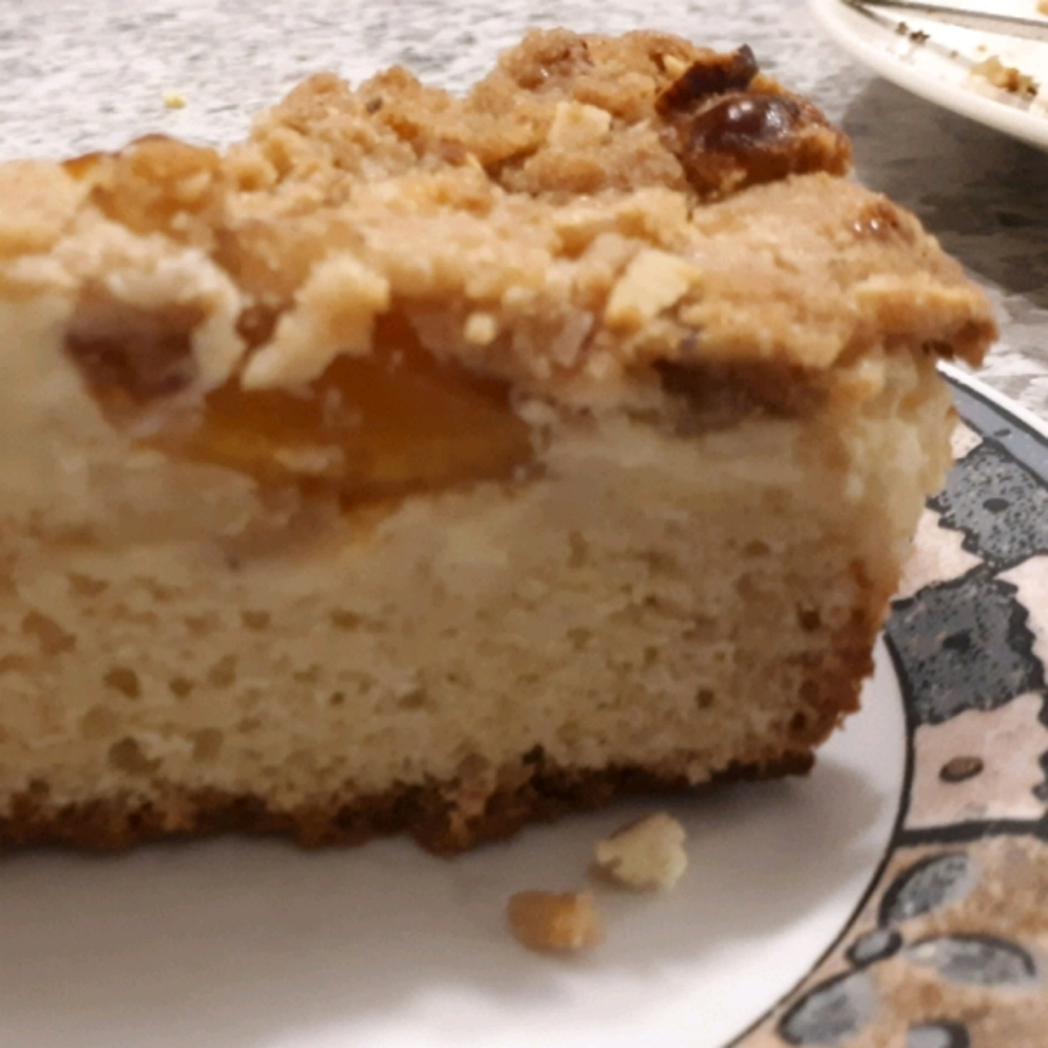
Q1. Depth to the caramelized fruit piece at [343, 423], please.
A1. I'd estimate 13 cm.

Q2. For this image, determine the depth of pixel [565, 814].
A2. 16 cm.

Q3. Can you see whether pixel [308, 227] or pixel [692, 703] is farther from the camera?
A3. Pixel [692, 703] is farther.

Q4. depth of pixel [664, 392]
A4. The camera is 14 cm from pixel [664, 392].

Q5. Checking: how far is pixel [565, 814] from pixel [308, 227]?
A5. Just about 6 cm.

